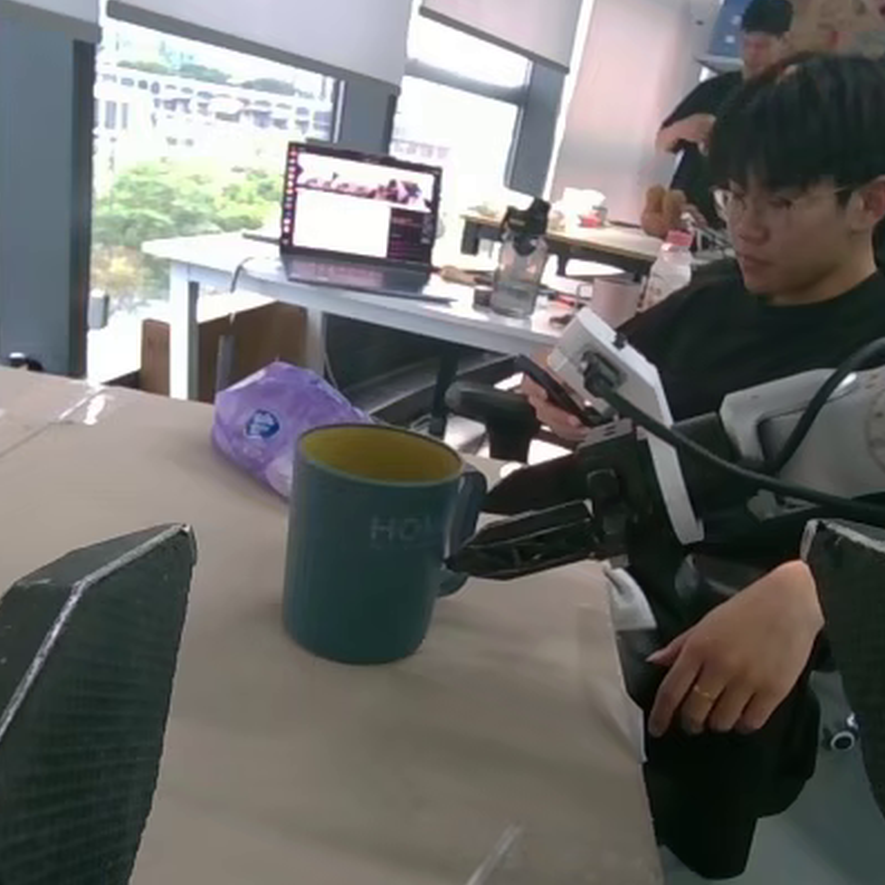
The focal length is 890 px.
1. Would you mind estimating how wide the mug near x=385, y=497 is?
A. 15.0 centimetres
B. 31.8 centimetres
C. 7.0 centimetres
C. 7.0 centimetres
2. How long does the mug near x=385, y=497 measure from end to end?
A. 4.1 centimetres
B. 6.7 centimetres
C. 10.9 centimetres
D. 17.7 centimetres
C. 10.9 centimetres
